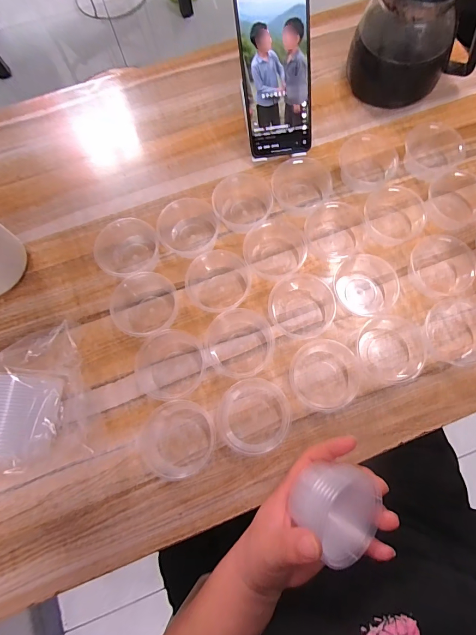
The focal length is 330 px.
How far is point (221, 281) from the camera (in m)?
0.344
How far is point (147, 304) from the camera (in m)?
0.339
